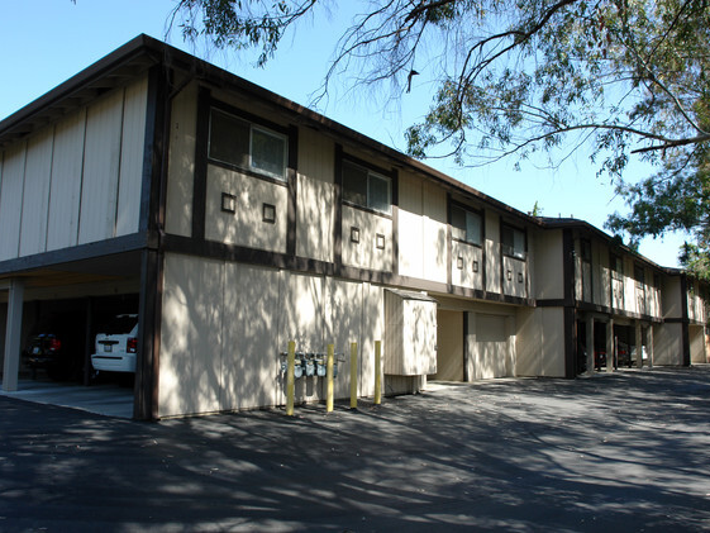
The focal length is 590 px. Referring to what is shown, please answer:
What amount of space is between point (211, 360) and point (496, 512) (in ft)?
18.9

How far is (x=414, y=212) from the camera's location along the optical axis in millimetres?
15199

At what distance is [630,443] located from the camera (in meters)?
9.07

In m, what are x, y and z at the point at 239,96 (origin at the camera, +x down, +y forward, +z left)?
(-3.02, 10.40, 2.05)

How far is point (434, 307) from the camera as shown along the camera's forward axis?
564 inches

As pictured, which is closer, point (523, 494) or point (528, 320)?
point (523, 494)

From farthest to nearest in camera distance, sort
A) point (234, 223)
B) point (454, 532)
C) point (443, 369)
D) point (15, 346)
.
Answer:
point (443, 369) → point (15, 346) → point (234, 223) → point (454, 532)

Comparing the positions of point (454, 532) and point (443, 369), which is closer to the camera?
point (454, 532)

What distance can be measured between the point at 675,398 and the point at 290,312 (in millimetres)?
11062

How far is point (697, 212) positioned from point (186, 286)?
15.1 m

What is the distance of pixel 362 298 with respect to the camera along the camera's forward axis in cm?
1314

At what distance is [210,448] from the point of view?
7327 millimetres

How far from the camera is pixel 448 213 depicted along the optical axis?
16.6 metres

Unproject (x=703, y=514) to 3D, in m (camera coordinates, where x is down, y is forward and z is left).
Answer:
(2.29, 5.44, -3.21)

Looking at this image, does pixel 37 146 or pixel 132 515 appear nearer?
pixel 132 515

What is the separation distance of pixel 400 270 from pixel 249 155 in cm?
522

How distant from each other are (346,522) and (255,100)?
7.72 metres

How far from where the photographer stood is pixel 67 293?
49.1 feet

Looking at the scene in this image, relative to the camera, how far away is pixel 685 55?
482 inches

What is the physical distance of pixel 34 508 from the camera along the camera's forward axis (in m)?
4.89

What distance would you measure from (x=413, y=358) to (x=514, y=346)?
31.2 ft

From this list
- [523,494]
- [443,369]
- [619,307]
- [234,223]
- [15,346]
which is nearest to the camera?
[523,494]

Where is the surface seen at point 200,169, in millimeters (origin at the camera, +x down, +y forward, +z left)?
(-1630, 9759, 2583)
